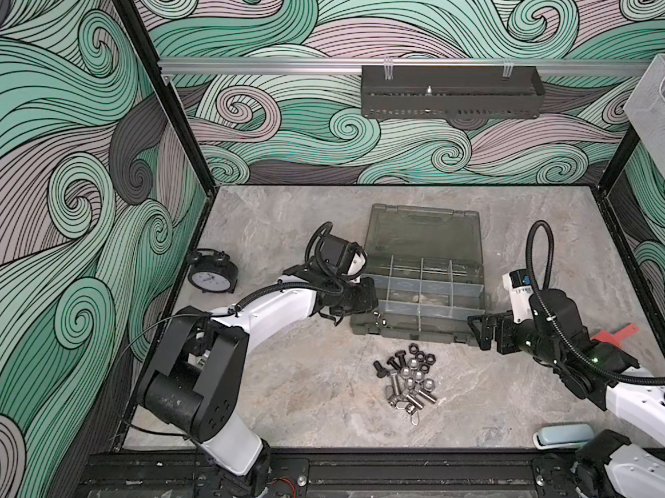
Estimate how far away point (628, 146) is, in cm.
114.3
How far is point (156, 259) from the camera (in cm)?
100.4
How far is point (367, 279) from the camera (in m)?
0.82
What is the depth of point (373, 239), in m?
1.09
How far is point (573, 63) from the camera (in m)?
0.98
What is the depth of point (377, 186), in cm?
125.3
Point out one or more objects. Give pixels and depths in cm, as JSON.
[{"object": "pale blue rectangular case", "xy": [552, 436], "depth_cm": 76.3}, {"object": "black alarm clock", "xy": [212, 271], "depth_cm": 94.6}, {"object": "black base rail", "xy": [295, 480], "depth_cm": 74.7}]
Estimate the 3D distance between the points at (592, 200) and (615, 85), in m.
0.33
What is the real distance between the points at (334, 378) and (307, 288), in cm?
33.1
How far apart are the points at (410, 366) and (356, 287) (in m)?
0.22
